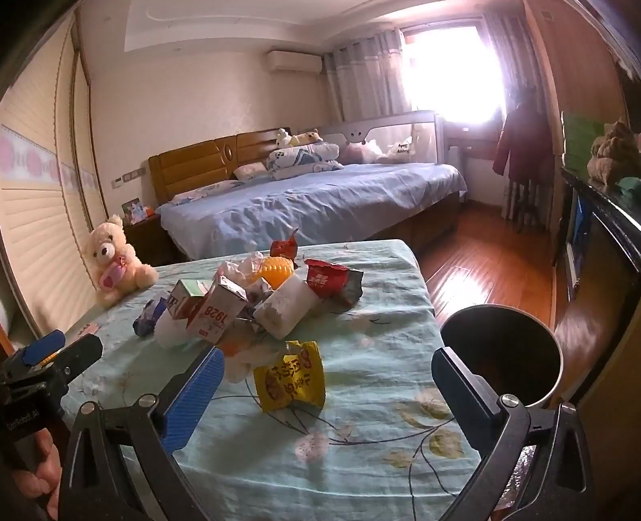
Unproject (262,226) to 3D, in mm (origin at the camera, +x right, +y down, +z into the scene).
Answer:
(-170, -102, 715)

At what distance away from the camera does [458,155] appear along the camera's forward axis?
2.028 m

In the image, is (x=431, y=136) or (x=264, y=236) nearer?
(x=264, y=236)

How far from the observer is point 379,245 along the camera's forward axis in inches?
19.68

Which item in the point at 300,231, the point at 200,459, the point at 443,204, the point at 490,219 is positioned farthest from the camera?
the point at 490,219

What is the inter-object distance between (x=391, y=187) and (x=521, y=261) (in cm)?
103.5

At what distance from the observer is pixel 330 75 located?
2.847 metres

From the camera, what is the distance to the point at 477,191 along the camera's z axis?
7.249 feet

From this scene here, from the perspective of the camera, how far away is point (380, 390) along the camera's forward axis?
207 mm

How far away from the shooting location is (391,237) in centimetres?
114.6

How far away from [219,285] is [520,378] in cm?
47.9

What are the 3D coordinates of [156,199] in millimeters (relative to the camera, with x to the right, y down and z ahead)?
(-1669, -643, 2093)

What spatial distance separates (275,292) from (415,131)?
6.717ft

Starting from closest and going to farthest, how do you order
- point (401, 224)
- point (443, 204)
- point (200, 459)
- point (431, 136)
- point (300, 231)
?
1. point (200, 459)
2. point (300, 231)
3. point (401, 224)
4. point (443, 204)
5. point (431, 136)

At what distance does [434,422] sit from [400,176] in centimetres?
122.1

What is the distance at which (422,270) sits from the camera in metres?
1.318

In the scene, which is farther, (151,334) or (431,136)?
(431,136)

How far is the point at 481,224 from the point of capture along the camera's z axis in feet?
6.094

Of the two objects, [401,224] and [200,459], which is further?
[401,224]

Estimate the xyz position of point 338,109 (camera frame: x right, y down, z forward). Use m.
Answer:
(0.234, -2.129, 3.045)

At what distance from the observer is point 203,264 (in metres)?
0.578

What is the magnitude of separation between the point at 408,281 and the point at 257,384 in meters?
0.266

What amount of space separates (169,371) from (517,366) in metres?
0.529
